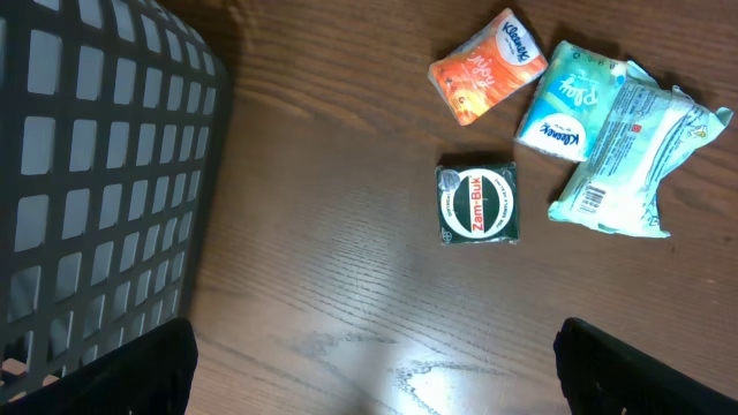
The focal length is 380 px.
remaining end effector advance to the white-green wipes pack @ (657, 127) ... 182 mm
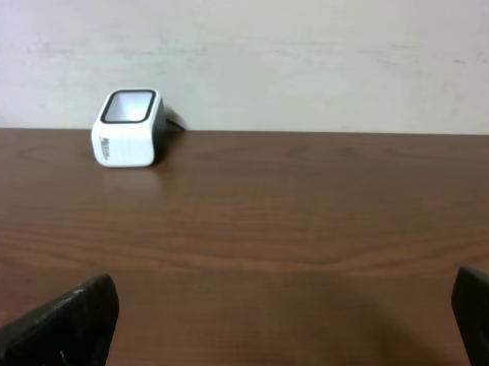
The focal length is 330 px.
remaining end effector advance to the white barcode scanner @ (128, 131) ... 381 mm
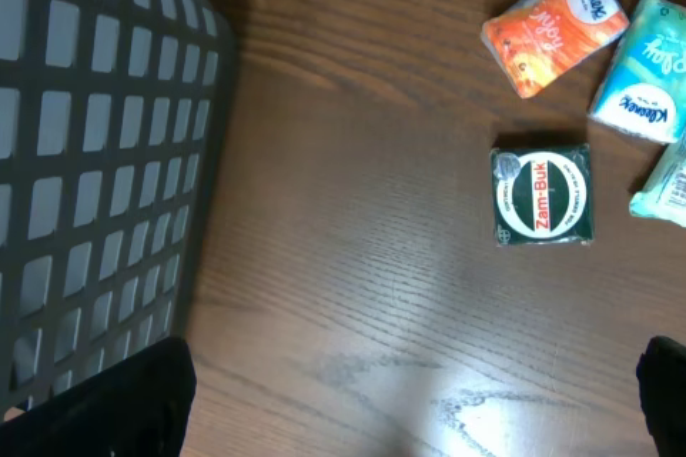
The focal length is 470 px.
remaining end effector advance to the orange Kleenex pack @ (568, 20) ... 216 mm
